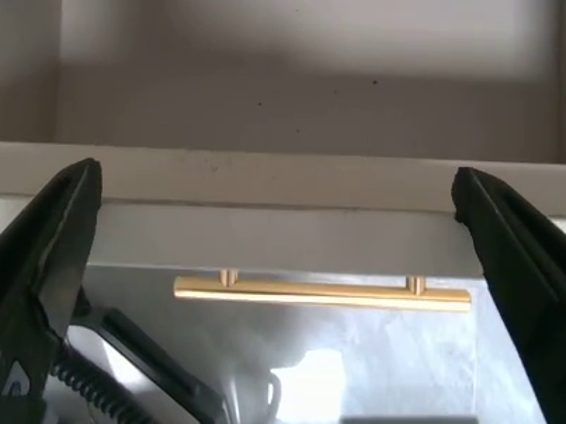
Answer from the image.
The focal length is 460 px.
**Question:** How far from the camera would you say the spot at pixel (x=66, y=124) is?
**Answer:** around 265 millimeters

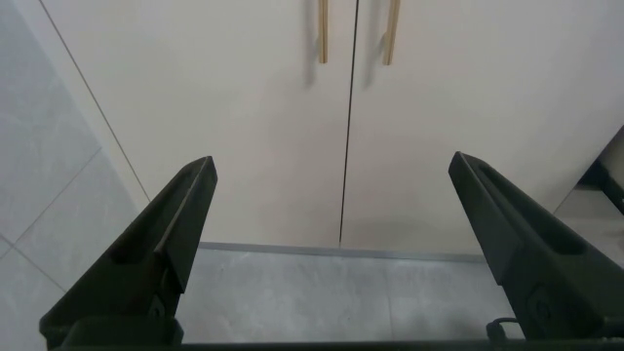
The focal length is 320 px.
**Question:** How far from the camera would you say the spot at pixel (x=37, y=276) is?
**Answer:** around 440 millimeters

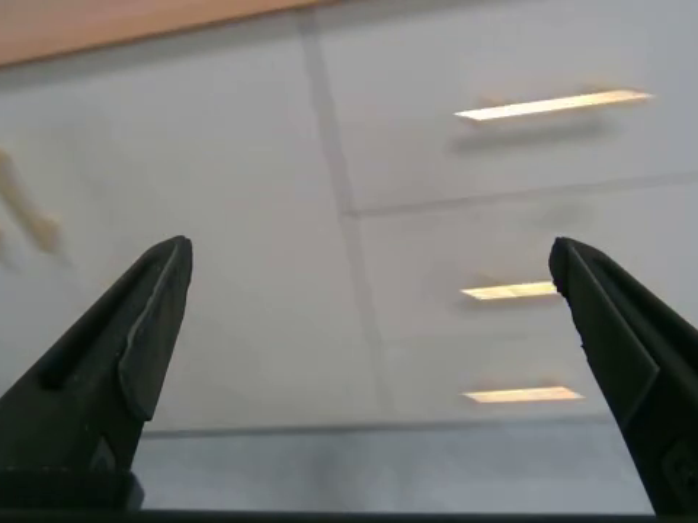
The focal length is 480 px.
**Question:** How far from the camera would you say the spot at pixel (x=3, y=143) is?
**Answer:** around 475 millimeters

